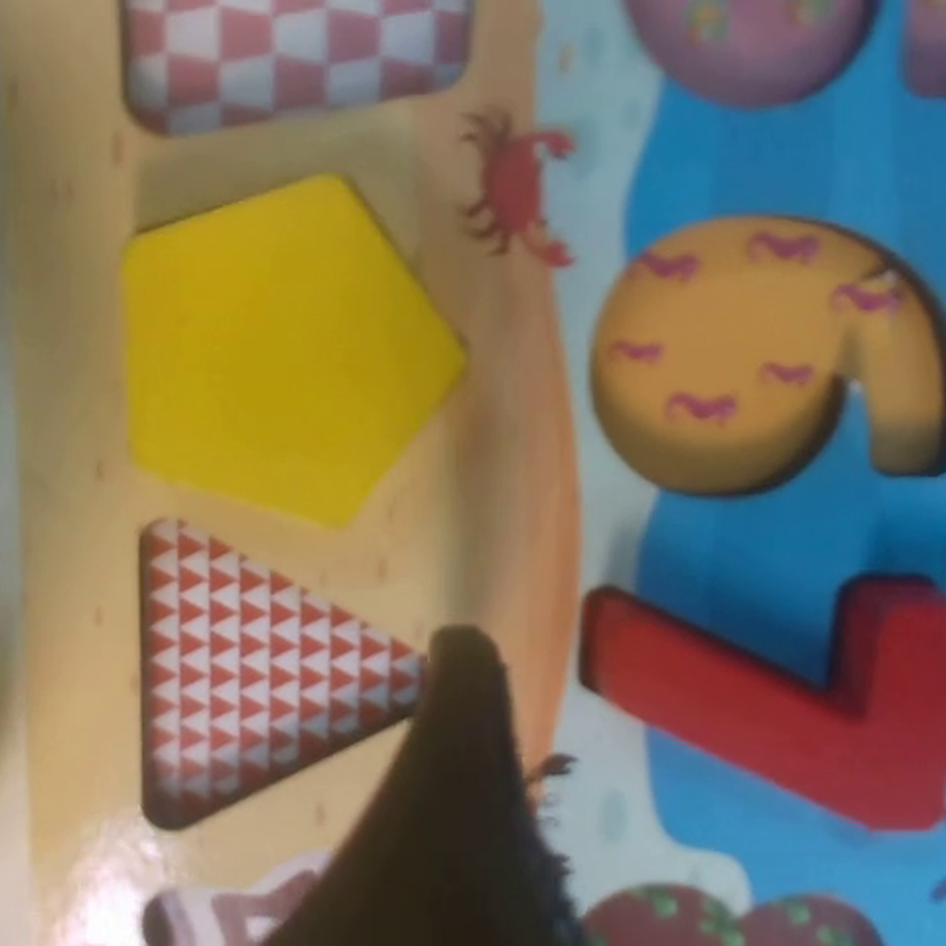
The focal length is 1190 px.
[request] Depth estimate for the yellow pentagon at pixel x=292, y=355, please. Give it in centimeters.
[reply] 12.1 cm
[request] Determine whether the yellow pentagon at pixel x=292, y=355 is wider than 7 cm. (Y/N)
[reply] N
